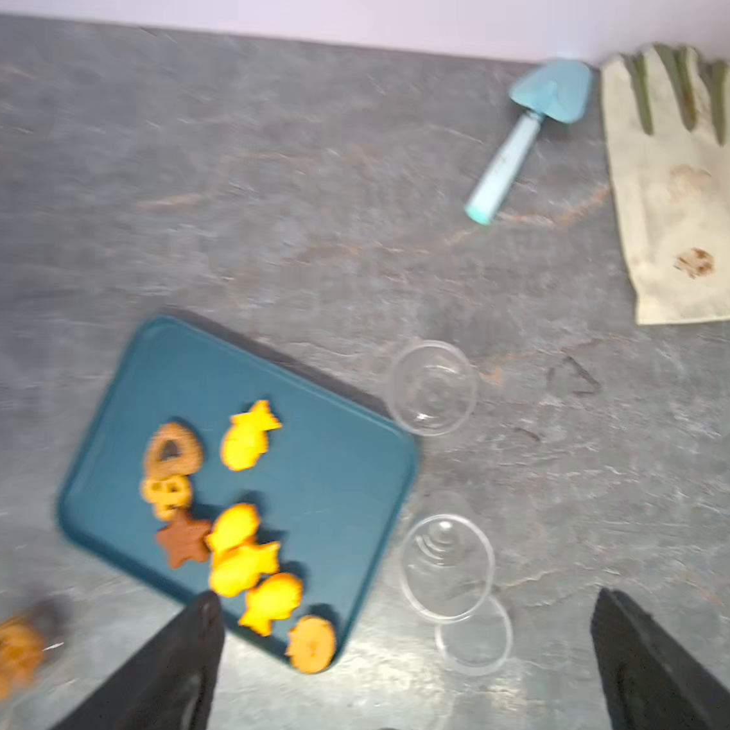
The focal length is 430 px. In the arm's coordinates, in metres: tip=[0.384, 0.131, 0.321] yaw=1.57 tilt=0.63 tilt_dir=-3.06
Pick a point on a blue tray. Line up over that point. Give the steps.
Blue tray: at (328, 485)
Where the gripper would land: (430, 490)
Offset right in the image ~ -0.097 m
Offset up in the image ~ 0.003 m
Image right, in the arm's axes = (cos(yaw), sin(yaw)) = (cos(1.57), sin(1.57)) = (0.001, 1.000)
Image up, in the arm's axes = (-sin(yaw), cos(yaw)) = (-1.000, 0.001)
Move = offset right * image right + offset up * image up = -0.097 * (0.001, 1.000) + 0.003 * (-1.000, 0.001) = (-0.003, -0.097) m
New position = tip + move = (0.384, 0.131) + (-0.003, -0.097) = (0.381, 0.034) m
Distance to move = sqrt((-0.003)**2 + (-0.097)**2) = 0.097 m
Lined up before the move (within 0.02 m)? 0.097 >= 0.02, so no
